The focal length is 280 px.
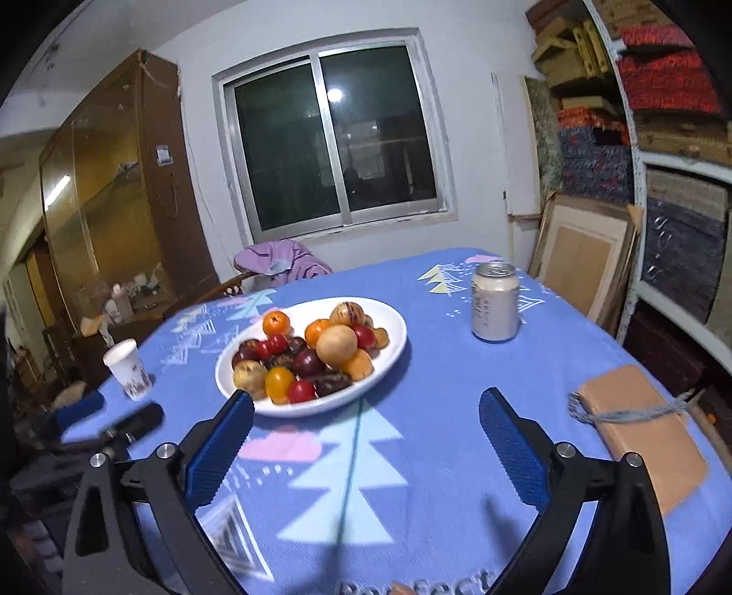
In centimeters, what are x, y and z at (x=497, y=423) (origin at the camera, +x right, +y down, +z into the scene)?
(4.8, 4.1, 9.1)

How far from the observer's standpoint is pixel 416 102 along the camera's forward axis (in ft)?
3.95

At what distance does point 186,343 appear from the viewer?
0.50m

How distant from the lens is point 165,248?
103.8 cm

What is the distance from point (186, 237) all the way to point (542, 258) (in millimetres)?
1861

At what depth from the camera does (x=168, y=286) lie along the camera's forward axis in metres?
1.10

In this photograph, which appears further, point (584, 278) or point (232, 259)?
point (232, 259)

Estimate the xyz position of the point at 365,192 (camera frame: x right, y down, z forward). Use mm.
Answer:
(-14, -651, 1438)

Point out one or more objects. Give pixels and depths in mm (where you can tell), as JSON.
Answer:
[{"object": "white plate", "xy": [389, 321], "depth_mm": 386}, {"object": "tan speckled fruit", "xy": [348, 315], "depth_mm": 336}, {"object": "paper cup", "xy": [128, 369], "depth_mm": 323}, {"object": "tan pouch", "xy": [641, 435]}, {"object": "drink can", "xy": [495, 302], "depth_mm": 310}]

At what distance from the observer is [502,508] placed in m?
0.15

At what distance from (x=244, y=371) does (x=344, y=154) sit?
1394 mm

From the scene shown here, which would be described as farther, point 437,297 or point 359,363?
point 437,297

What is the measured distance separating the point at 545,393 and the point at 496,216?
1.37m

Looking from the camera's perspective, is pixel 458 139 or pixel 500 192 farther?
pixel 500 192

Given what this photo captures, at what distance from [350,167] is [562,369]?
1437 mm

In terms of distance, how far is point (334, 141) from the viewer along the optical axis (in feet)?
4.25

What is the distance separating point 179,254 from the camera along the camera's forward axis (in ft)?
3.76

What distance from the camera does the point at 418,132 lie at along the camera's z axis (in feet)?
4.24
